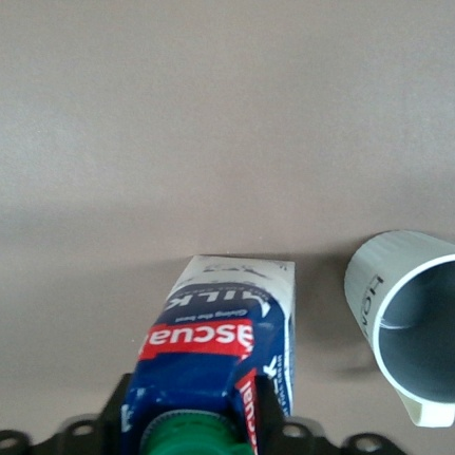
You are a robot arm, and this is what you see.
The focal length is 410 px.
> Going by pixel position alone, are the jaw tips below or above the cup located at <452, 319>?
In the picture, the jaw tips are below the cup located at <452, 319>.
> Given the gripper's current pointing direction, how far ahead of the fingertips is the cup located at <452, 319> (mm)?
Roughly 105 millimetres ahead of the tips.
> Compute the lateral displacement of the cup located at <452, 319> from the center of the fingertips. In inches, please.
6.4 inches to the right to line up with the cup located at <452, 319>.
